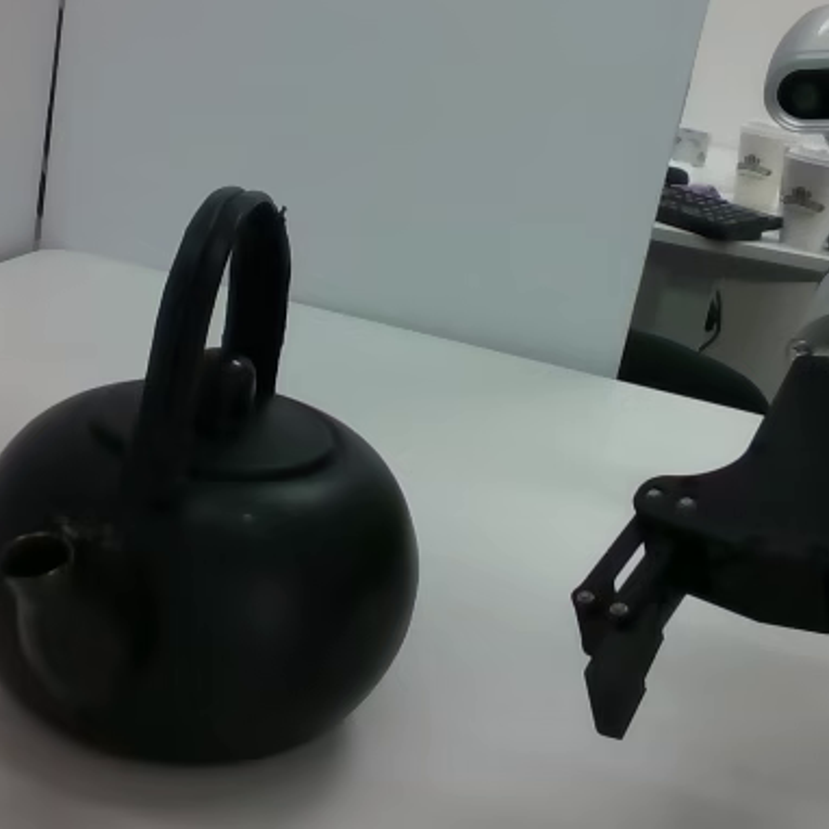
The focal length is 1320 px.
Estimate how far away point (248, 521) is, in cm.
34.9
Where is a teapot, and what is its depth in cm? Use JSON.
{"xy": [192, 547], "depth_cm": 34.0}
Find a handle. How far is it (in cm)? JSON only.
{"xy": [239, 226], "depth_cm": 36.7}
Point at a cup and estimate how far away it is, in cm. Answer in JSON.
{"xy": [819, 176], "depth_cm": 177.0}
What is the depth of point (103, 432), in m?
0.373
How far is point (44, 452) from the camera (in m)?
0.373
